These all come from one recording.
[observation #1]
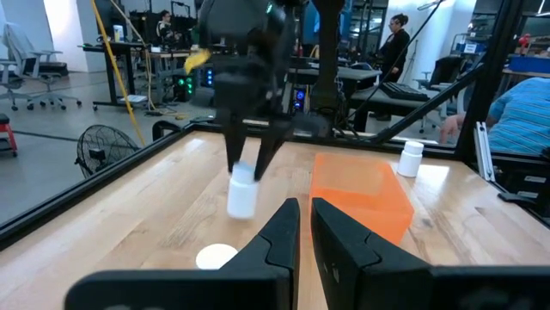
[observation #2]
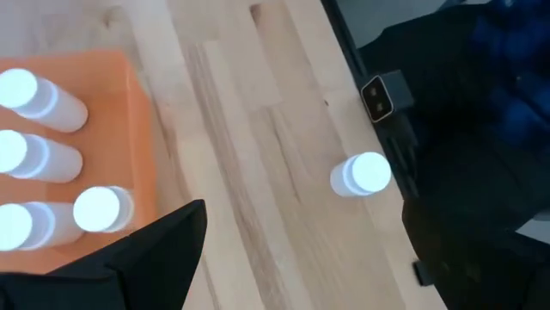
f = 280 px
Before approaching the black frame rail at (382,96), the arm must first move 10cm to the right and 2cm up.
